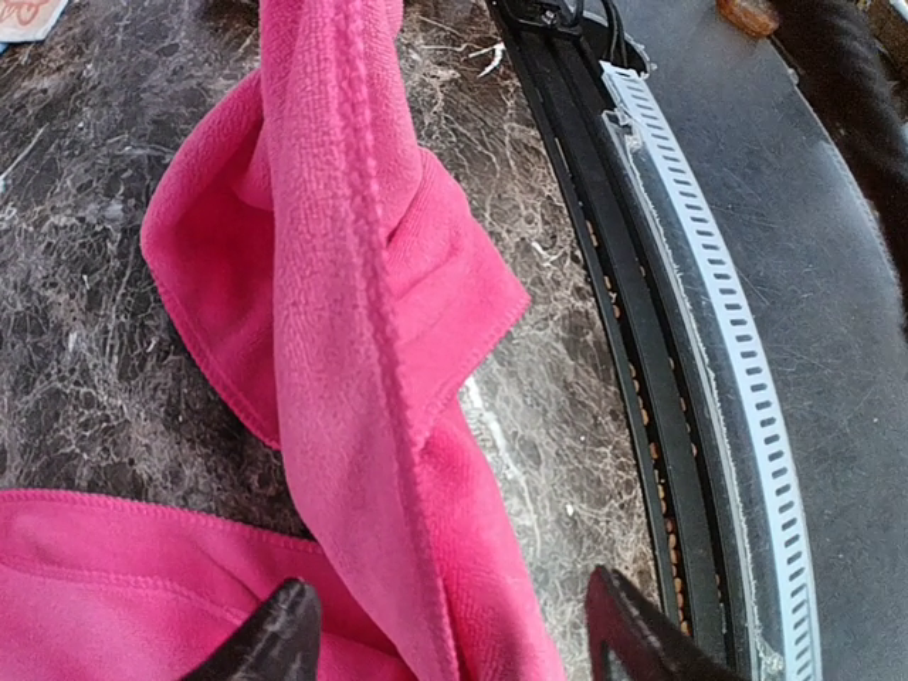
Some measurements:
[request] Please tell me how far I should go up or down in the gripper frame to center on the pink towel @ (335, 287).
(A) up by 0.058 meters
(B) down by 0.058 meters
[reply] A
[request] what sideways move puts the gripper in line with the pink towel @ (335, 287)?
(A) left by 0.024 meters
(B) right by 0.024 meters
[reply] A
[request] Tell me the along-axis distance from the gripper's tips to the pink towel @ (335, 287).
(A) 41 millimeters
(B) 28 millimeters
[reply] B
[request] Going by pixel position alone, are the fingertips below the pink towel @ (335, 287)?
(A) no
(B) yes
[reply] B
